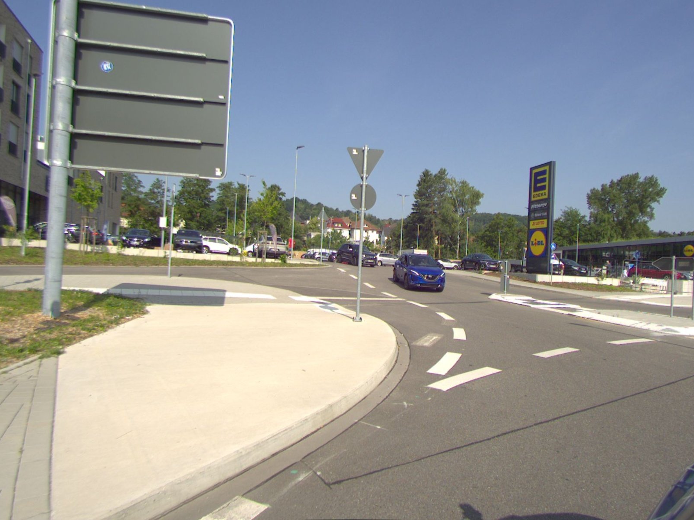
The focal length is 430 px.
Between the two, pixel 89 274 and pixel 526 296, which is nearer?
pixel 89 274

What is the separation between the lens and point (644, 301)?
2023 centimetres

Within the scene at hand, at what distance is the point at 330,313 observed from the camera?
10436 mm

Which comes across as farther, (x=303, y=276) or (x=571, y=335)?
(x=303, y=276)

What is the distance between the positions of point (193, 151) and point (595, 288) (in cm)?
2612

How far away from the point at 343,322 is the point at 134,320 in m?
4.06

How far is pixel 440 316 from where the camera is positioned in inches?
470

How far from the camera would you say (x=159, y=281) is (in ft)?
46.9

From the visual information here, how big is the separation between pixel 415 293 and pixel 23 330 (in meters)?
14.4

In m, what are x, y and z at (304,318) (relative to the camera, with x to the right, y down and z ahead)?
(-0.92, 1.22, 9.38)

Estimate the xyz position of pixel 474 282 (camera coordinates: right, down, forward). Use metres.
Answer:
(7.70, 1.31, 25.87)

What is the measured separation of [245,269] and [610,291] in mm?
20510

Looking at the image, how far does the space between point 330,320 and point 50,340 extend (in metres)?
5.00

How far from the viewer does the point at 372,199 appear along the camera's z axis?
9.61 meters

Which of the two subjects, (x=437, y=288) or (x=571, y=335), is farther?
(x=437, y=288)

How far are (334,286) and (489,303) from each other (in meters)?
6.78

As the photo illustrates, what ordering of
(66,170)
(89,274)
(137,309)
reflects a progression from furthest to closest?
(89,274)
(137,309)
(66,170)

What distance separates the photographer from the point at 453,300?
55.0 ft

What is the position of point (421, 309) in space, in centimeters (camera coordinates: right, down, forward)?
(235, 148, 1340)

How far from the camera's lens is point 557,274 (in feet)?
97.0

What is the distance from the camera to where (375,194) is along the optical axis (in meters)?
9.61

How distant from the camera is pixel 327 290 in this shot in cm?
1710

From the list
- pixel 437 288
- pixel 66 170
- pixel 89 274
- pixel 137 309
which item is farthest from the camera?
pixel 437 288
